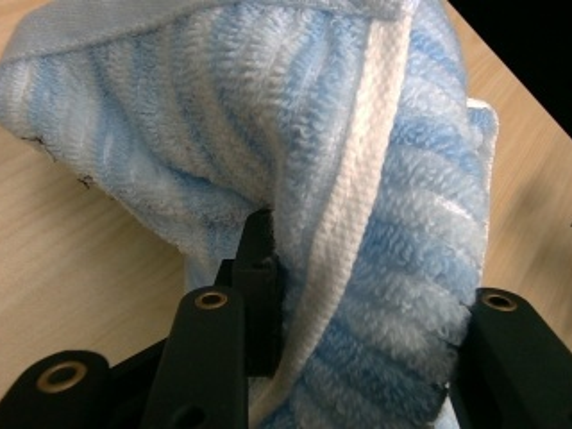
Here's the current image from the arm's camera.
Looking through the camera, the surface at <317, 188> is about 0.07 m away.
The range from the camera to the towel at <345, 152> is 0.07 m.
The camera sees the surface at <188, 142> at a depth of 0.09 m.
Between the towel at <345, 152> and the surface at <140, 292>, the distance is 0.13 m.
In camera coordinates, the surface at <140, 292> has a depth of 0.16 m.
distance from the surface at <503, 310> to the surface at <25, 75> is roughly 0.11 m
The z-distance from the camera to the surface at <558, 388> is 0.05 m.
